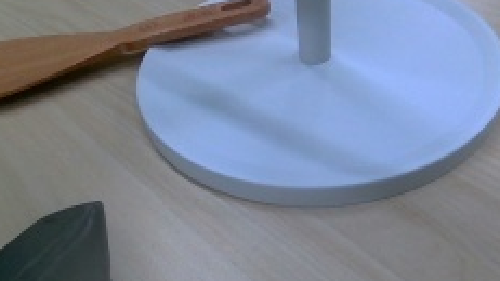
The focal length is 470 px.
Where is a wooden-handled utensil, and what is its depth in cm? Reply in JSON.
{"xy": [11, 65], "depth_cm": 29.9}
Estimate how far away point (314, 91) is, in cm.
25.1
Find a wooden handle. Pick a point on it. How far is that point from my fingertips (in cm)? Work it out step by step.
Where the fingertips would meet: pixel (311, 219), depth ≈ 11.2 cm
Wooden handle: pixel (202, 20), depth ≈ 29.1 cm
Ahead = object depth - fingertip depth = 29.1 - 11.2 = 17.9 cm
Right of the fingertips ≈ -5.3 cm
Down from the fingertips ≈ -11.3 cm
Straight-line distance = sqrt(ahead^2 + right^2 + down^2) = sqrt(17.9^2 + (-5.3)^2 + (-11.3)^2) = 21.8 cm
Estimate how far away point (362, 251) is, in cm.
19.4
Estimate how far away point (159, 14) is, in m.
0.35
